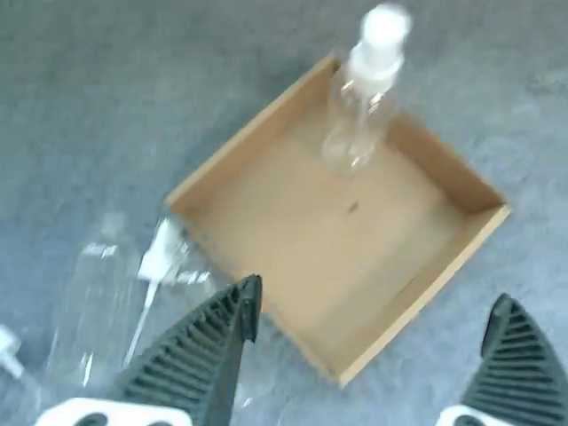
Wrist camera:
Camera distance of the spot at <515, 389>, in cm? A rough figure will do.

8 cm.

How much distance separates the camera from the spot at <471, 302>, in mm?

The depth is 270 mm.

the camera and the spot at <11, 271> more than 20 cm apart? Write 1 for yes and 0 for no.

1

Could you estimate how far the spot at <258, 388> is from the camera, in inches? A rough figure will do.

Approximately 10 in.

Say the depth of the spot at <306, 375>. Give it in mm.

The depth is 263 mm.

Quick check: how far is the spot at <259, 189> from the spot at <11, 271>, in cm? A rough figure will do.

I'd say 18 cm.

